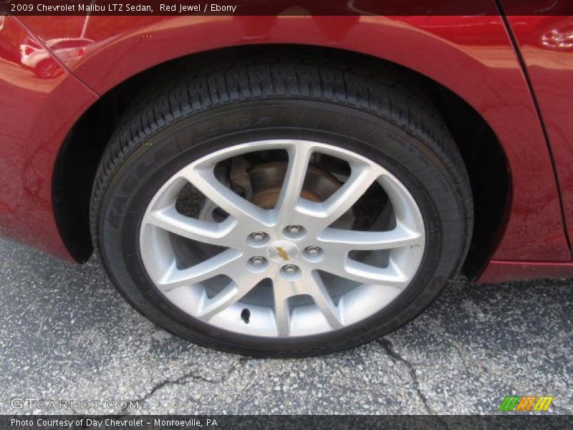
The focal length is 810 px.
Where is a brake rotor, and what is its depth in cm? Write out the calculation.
Location: (309, 190)
Opposite edges: (249, 176), (351, 209)
Size in pixels = √((351 − 249)² + (209 − 176)²) = 107 px
True size ≈ 19.7 cm
Depth = focal length × true size / size in pixels = 810 × 19.7 / 107 = 149.1 cm
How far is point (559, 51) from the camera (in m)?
1.21
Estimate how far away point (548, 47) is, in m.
1.20
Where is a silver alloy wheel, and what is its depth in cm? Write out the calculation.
Location: (281, 247)
Opposite edges: (142, 247), (423, 245)
Size in pixels = √((423 − 142)² + (247 − 245)²) = 281 px
True size ≈ 49.9 cm
Depth = focal length × true size / size in pixels = 810 × 49.9 / 281 = 143.8 cm
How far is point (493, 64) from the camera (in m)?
1.22
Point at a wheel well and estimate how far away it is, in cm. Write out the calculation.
Location: (121, 95)
Opposite edges: (60, 149), (504, 156)
Size in pixels = √((504 − 60)² + (156 − 149)²) = 444 px
True size ≈ 78.5 cm
Depth = focal length × true size / size in pixels = 810 × 78.5 / 444 = 143.2 cm
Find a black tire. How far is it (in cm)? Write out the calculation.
Location: (282, 114)
Opposite edges: (96, 180), (463, 171)
Size in pixels = √((463 − 96)² + (180 − 171)²) = 367 px
True size ≈ 59.1 cm
Depth = focal length × true size / size in pixels = 810 × 59.1 / 367 = 130.4 cm
